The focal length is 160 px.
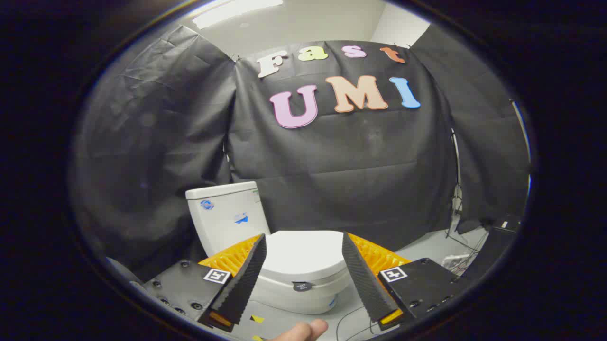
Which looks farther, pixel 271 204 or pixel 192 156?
pixel 271 204

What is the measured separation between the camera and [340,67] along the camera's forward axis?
2.488ft

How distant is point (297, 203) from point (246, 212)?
0.335 meters

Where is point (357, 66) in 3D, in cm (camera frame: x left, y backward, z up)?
(-33.7, -73.7, 84.3)

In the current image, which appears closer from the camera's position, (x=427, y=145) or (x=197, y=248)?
(x=197, y=248)

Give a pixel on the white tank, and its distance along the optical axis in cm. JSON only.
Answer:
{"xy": [228, 216], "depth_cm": 53.0}

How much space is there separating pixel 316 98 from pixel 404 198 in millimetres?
832

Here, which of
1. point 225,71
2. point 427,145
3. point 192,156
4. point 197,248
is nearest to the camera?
point 197,248

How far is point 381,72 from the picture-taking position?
71.2 cm

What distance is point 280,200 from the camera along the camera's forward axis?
90.2 centimetres

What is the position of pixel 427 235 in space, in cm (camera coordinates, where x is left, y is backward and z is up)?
(-94.3, -85.7, -53.1)

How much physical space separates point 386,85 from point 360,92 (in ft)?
0.700

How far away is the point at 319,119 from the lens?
2.690ft

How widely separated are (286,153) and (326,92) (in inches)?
19.02

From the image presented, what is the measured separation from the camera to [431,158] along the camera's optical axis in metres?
0.704

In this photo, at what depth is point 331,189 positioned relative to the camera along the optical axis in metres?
0.833

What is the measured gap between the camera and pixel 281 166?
0.890 meters

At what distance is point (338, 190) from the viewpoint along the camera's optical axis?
82.5cm
